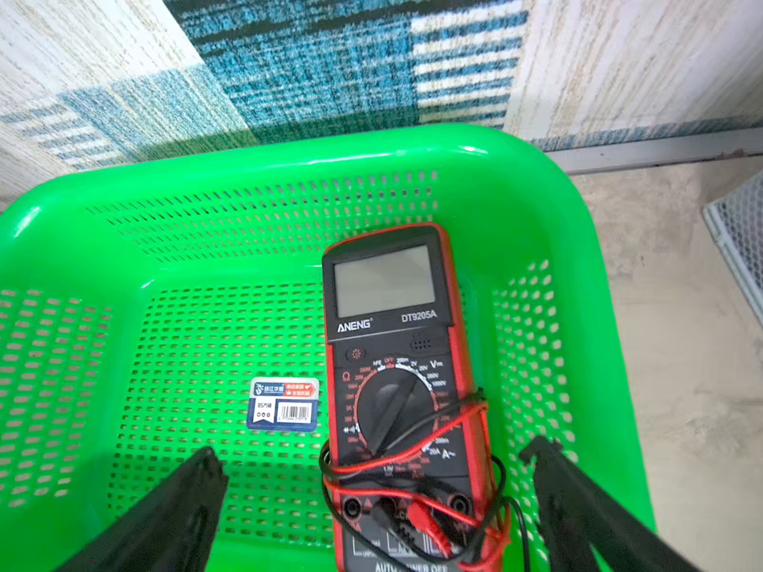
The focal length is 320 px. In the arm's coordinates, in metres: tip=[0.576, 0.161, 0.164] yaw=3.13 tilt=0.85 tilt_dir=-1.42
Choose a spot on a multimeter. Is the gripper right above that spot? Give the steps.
Multimeter: at (398, 360)
Where the gripper would land: (404, 446)
Error right in the image ≈ -0.003 m
Error up in the image ≈ 0.042 m
Image right, in the arm's axes = (cos(yaw), sin(yaw)) = (cos(3.13), sin(3.13)) = (-1.000, 0.012)
Image up, in the arm's axes = (-sin(yaw), cos(yaw)) = (-0.012, -1.000)
Move = error right × image right + error up × image up = -0.003 × (-1.000, 0.012) + 0.042 × (-0.012, -1.000) = (0.002, -0.042) m
New position = tip + move = (0.576, 0.161) + (0.002, -0.042) = (0.578, 0.119) m
Distance to move = √(0.002² + (-0.042)²) = 0.042 m
Lined up (within 0.02 m)? 0.042 ≥ 0.02, so no
